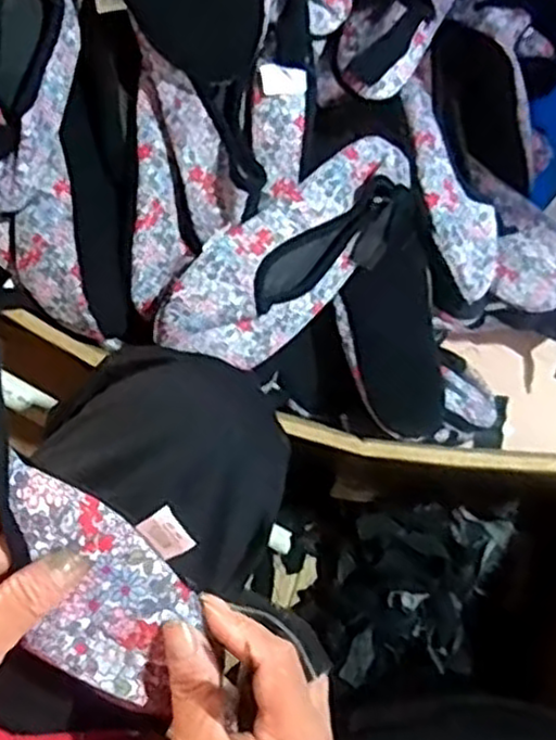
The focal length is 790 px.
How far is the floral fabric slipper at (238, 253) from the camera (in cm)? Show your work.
Edges: (179, 351), (388, 143)
Physical size parallel to the image plane ≈ 23.7 cm
Size in pixels = √((388 − 179)² + (351 − 143)²) = 295 px
Depth = focal length × physical size ÷ size in pixels = 790 × 23.7 ÷ 295 = 63.5 cm
